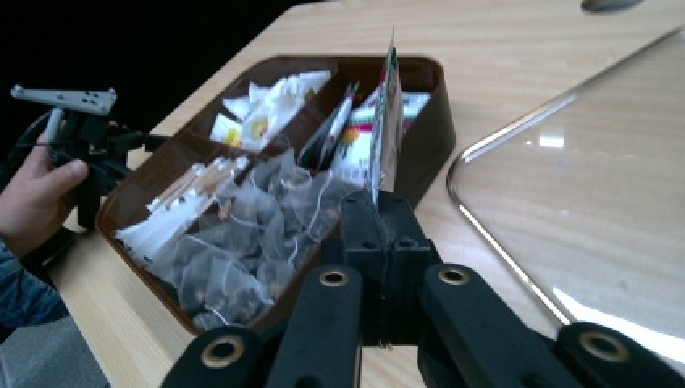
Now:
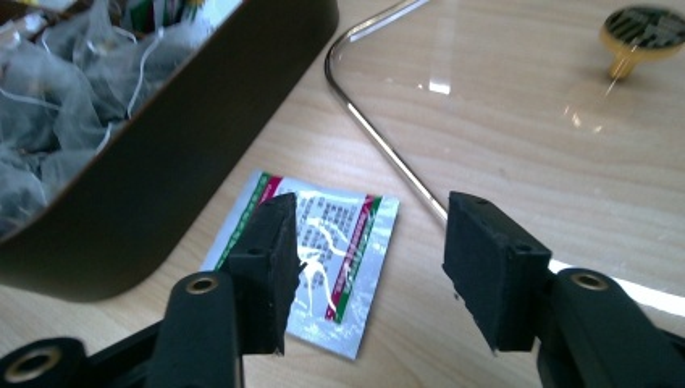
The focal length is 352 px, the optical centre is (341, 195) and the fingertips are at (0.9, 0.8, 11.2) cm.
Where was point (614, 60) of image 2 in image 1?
out of view
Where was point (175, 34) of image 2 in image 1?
[341, 174]
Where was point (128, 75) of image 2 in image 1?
[306, 203]
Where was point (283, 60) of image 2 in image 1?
[414, 181]
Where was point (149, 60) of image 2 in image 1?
[324, 194]
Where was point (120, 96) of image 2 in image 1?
[300, 217]
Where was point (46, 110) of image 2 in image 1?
[256, 230]
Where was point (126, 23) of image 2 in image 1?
[300, 159]
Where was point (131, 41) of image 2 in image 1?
[307, 176]
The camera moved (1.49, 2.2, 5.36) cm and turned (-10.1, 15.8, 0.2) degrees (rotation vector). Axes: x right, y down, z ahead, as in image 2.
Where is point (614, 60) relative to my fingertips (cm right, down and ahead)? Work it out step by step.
Match in image 1: out of view, so can't triangulate
Depth ≈ 17.5 cm
Right of the camera ≈ 13.8 cm
Down from the camera ≈ -6.8 cm
From the fingertips = (right, down, depth) - fingertips = (13.8, -6.8, 17.5) - (0.9, 0.8, 11.2) = (12.9, -7.6, 6.3) cm
Between the fingers? no
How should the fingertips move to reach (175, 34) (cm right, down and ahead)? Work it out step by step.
Match in image 1: (341, 174)
Lens distortion: small
Without the rotation = (341, 174) rotated by (10.1, -15.8, -0.2) degrees = (240, 108)
Parallax in y = 108 - 34 = 74 px
Pixels from centre = 108 - 195 = -87 px
Depth = (focal length · move down - pixels from centre · move ahead) / parallax = (352 · 2.2 - (-87) · 5.36) / 74 = (774.4 - (-466.32)) / 74 = 1240.72 / 74 = 16.8 cm
Right of the camera = (x - centre x) · depth / focal length = (175 - 341) · 16.8 / 352 = -7.9 cm
Down from the camera = (y - centre y) · depth / focal length = (34 - 195) · 16.8 / 352 = -7.7 cm
From the fingertips = (right, down, depth) - fingertips = (-7.9, -7.7, 16.8) - (0.9, 0.8, 11.2) = (-8.8, -8.5, 5.6) cm
Between the fingers? no
